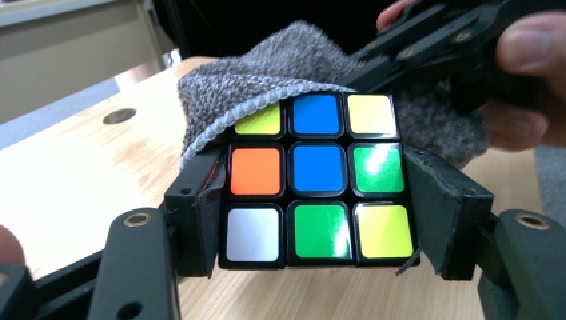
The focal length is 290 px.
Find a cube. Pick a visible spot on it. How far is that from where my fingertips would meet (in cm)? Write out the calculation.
Where the fingertips would meet: at (307, 179), depth: about 11.4 cm
Cube: at (318, 180), depth: about 9.0 cm
Forward = object depth - fingertip depth = 9.0 - 11.4 = -2.4 cm
Right of the fingertips: about 0.2 cm
Down from the fingertips: about -0.1 cm
Distance = sqrt(forward^2 + right^2 + down^2) = sqrt((-2.4)^2 + 0.2^2 + (-0.1)^2) = 2.4 cm
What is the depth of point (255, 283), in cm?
20.5
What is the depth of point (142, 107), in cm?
46.0
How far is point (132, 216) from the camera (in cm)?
7.0
